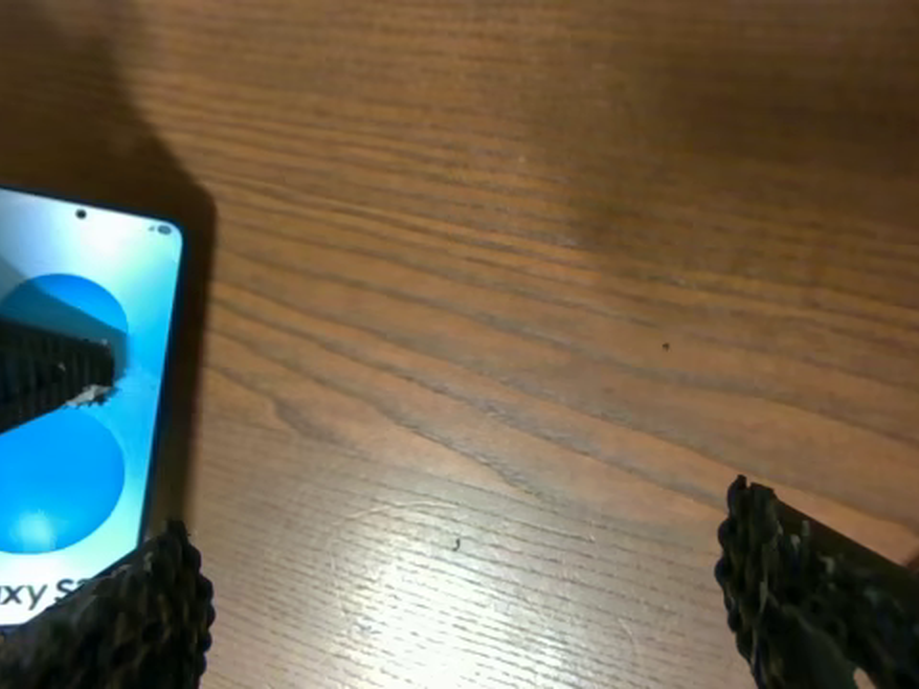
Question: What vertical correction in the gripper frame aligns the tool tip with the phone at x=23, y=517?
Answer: down: 8.1cm

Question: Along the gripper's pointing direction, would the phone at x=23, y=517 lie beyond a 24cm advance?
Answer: nope

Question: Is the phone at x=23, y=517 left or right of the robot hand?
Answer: left

